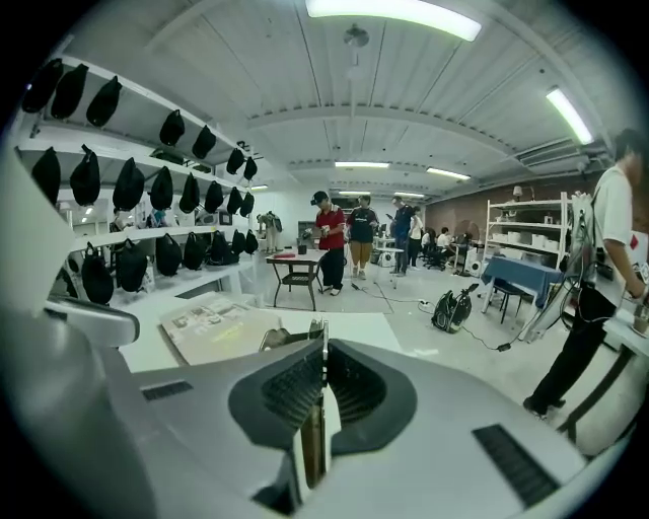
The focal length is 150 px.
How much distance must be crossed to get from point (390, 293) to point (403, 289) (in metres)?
0.33

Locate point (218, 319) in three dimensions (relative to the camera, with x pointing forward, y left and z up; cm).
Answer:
(26.2, 22.0, -11.5)

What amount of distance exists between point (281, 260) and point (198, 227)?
0.91 metres

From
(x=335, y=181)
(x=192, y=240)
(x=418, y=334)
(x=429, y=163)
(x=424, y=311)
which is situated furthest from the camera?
(x=335, y=181)

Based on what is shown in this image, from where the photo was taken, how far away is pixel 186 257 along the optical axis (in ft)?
2.66

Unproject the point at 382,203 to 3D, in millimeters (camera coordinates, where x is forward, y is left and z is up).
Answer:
(4543, -1765, 1908)

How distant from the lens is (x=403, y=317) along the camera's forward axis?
1635mm

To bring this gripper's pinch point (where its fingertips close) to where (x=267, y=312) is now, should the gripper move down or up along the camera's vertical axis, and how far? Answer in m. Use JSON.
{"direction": "down", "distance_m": 0.054}

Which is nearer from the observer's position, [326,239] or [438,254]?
[326,239]

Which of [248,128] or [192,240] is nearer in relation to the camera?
[192,240]

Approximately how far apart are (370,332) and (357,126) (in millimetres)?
3223

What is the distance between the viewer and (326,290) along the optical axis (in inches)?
96.85

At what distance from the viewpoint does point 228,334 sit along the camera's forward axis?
9.04 inches

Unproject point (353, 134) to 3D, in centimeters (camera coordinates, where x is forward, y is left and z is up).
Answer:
(238.9, -49.4, 245.3)

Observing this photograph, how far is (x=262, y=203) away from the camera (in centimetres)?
458.3

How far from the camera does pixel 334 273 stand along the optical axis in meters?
2.32

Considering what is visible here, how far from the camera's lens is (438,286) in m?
2.54

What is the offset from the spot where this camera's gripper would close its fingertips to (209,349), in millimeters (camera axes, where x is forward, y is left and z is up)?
(82, 180, -84)

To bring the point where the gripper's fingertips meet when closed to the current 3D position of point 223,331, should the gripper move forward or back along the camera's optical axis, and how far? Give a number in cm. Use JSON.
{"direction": "forward", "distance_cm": 12.5}

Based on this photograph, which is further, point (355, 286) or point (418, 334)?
point (355, 286)

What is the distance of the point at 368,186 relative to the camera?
4.46 meters

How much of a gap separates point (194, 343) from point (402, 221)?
3.41 meters

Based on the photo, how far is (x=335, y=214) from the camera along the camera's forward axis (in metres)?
2.04

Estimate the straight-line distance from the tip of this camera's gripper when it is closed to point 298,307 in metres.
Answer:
1.94

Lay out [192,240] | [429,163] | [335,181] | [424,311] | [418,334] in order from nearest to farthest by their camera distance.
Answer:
[192,240]
[418,334]
[424,311]
[429,163]
[335,181]

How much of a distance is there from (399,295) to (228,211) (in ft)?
8.15

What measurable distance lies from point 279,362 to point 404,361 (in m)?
0.07
